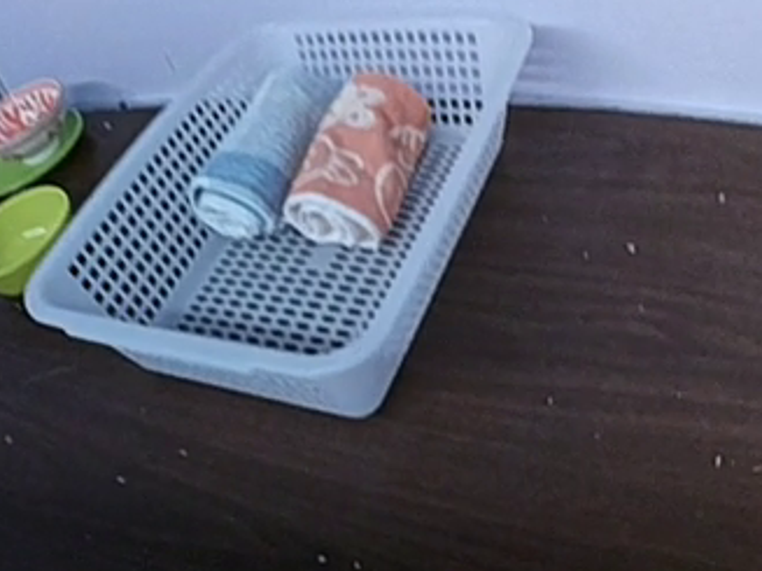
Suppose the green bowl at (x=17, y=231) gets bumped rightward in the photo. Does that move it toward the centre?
Yes
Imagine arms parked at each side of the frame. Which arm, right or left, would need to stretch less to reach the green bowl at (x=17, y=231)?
Left
